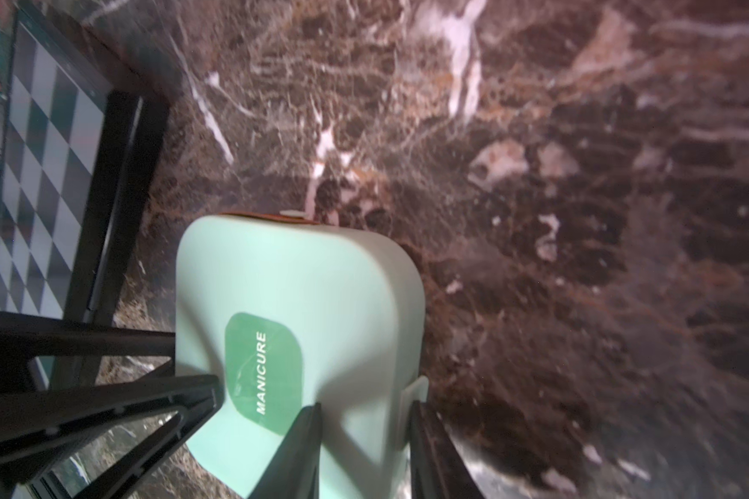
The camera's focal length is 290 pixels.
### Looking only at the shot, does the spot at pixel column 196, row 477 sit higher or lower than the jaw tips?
lower

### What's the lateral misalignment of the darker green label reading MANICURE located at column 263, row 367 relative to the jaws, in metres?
left 0.037

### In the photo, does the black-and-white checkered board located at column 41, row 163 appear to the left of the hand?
yep

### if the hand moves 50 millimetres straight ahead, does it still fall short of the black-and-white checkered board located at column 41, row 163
yep

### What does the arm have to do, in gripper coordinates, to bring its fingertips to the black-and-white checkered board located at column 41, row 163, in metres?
left 0.213; up 0.051; forward 0.128

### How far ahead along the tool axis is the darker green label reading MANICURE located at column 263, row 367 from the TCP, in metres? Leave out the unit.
0.012

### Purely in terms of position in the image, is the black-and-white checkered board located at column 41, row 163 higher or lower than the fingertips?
higher

